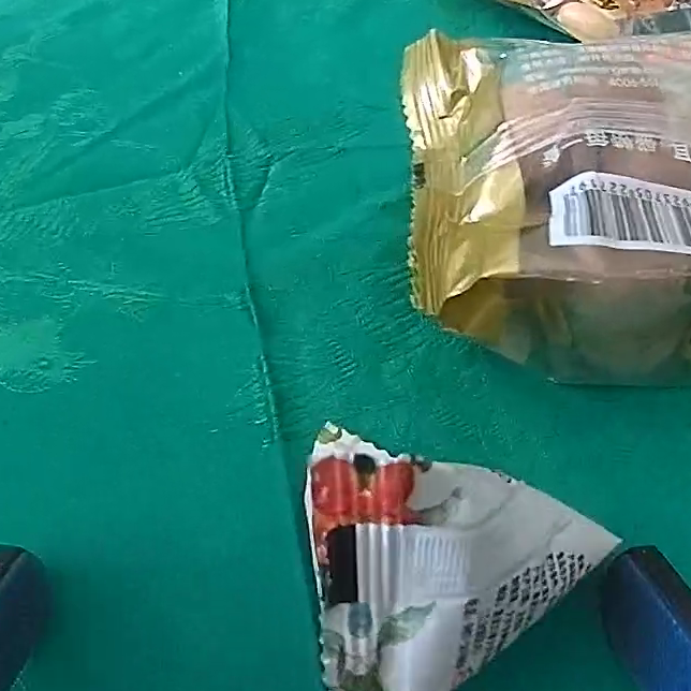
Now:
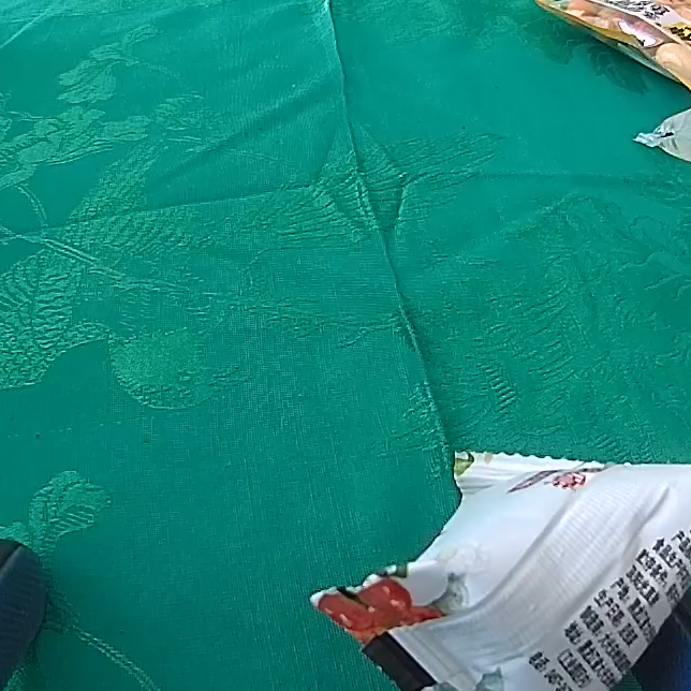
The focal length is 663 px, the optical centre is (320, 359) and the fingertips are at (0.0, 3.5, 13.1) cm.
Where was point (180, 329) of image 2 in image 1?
[45, 317]
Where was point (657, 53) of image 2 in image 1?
[558, 13]
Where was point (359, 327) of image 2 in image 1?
[204, 307]
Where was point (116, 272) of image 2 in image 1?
out of view
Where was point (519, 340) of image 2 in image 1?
[367, 312]
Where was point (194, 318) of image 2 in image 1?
[58, 305]
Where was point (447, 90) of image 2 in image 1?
[332, 66]
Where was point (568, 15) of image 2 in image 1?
out of view
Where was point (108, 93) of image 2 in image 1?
[11, 94]
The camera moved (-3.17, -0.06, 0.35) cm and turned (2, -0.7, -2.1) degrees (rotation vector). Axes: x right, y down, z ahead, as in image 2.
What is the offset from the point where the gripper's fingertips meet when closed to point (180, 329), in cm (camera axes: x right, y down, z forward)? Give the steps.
Match in image 1: (45, 317)
Lens distortion: too large to triangulate
Depth by eye: about 14.3 cm
Right of the camera = (x - centre x) * depth / focal length = (180 - 320) * 14.3 / 663 = -3.0 cm
Down from the camera = (y - centre y) * depth / focal length = (329 - 359) * 14.3 / 663 = -0.6 cm
From the fingertips = (right, down, depth) - fingertips = (-3.0, -0.6, 14.3) - (0.0, 3.5, 13.1) = (-3.0, -4.1, 1.2) cm
Between the fingers? no
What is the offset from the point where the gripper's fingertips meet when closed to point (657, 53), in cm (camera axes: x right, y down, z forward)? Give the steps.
Match in image 1: (558, 13)
Lens distortion: too large to triangulate
Depth by eye: about 19.6 cm
Right of the camera: about 12.0 cm
Down from the camera: about -10.9 cm
From the fingertips = (right, down, depth) - fingertips = (12.0, -10.9, 19.6) - (0.0, 3.5, 13.1) = (12.0, -14.4, 6.5) cm
Between the fingers? no
